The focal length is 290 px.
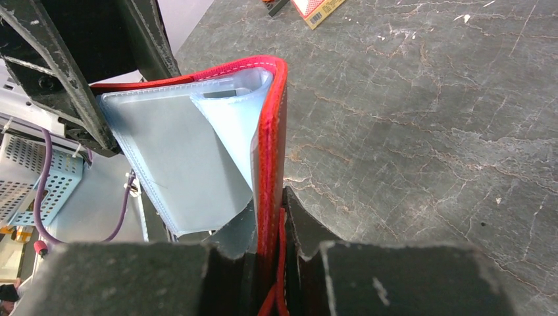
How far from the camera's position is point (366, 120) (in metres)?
0.269

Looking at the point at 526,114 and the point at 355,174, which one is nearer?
the point at 526,114

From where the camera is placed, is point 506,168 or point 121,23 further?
point 506,168

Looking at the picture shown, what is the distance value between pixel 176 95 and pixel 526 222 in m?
0.212

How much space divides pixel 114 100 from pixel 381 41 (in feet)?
0.863

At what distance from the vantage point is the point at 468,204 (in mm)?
195

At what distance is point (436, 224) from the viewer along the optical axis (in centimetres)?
20.3

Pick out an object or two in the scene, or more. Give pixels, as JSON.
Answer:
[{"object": "holder", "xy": [271, 118]}]

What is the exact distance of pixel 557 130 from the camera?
0.179 meters

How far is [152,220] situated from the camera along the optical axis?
0.440 metres

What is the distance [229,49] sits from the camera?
48.7cm

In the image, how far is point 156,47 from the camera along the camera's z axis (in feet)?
0.426

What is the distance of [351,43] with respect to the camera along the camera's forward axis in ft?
1.036

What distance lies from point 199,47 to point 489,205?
54.6cm

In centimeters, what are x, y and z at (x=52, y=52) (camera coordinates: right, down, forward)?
(-8.7, -4.1, 10.9)

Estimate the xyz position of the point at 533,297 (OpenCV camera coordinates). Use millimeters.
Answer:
(145, 78, 161)

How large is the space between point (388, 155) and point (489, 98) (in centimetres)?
8.2

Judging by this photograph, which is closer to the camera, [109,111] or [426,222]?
[109,111]
